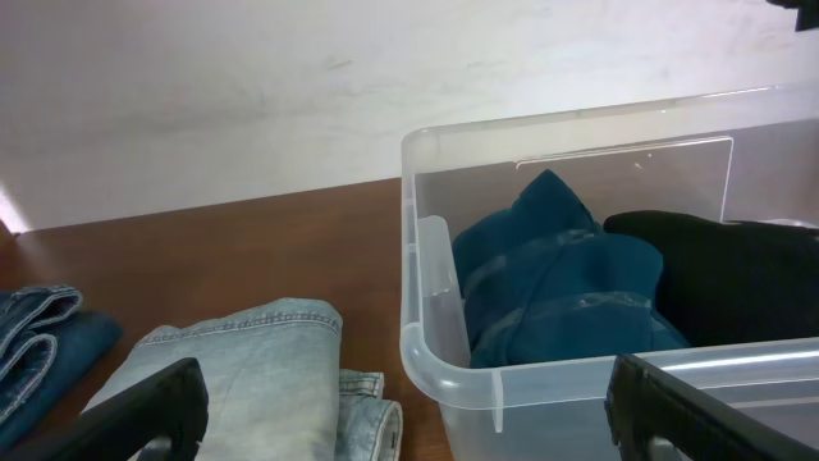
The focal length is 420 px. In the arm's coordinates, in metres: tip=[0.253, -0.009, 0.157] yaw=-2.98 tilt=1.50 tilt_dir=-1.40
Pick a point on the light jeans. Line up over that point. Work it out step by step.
Light jeans: pixel (245, 365)
Going straight down, the gripper lands: below the image
Gap right in the image ≈ -0.128 m
Gap up in the image ≈ 0.130 m
Image right, in the arm's axes = (cos(yaw), sin(yaw)) = (cos(-2.98), sin(-2.98)) = (-0.987, -0.161)
Image up, in the arm's axes = (-sin(yaw), cos(yaw)) = (0.161, -0.987)
Move = gap right × image right + gap up × image up = -0.128 × (-0.987, -0.161) + 0.130 × (0.161, -0.987) = (0.147, -0.108) m
New position = tip + move = (0.253, -0.009) + (0.147, -0.108) = (0.400, -0.117) m
Distance to move = √(0.147² + (-0.108)²) = 0.182 m
Already lined up (within 0.02 m)? 0.182 ≥ 0.02, so no
